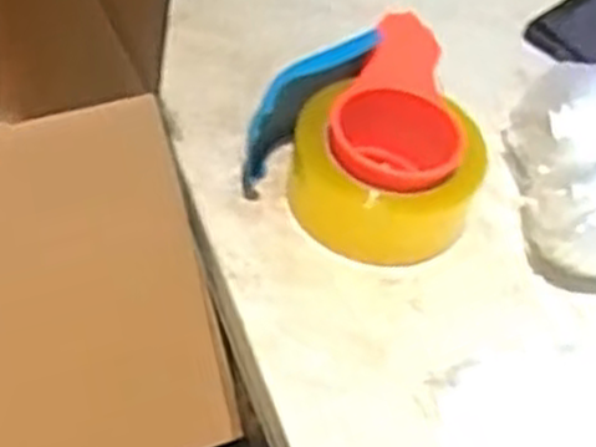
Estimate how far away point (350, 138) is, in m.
0.576
